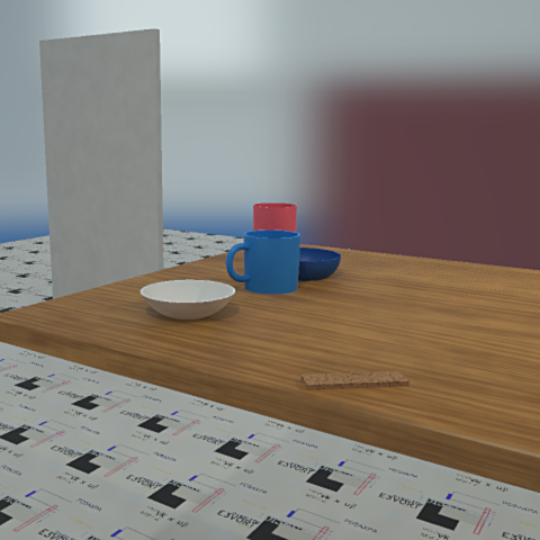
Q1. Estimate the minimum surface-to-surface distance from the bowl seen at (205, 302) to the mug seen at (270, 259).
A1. 5.3 centimeters

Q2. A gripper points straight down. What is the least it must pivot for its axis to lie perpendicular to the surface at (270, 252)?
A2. 89°

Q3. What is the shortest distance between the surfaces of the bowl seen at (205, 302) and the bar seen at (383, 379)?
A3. 19.3 centimeters

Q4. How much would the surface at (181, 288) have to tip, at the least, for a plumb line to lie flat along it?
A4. 36°

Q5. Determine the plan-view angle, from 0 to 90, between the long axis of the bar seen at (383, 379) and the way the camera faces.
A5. 80°

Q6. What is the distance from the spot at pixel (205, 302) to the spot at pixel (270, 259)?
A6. 17.7 centimeters

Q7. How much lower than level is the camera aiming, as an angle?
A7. 12°

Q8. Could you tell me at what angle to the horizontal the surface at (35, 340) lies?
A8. 90°

